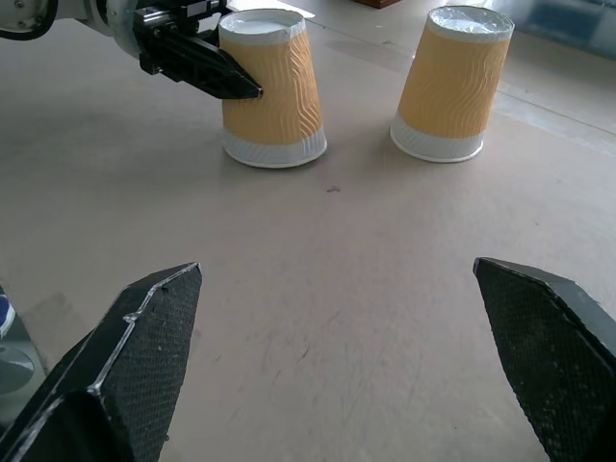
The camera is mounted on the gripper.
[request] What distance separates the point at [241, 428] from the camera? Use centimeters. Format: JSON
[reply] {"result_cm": 15.3}
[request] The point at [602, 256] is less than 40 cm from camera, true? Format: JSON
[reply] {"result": true}
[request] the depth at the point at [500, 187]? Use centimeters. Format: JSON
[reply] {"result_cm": 24.7}
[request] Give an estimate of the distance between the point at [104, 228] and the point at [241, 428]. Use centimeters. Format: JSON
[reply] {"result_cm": 14.6}
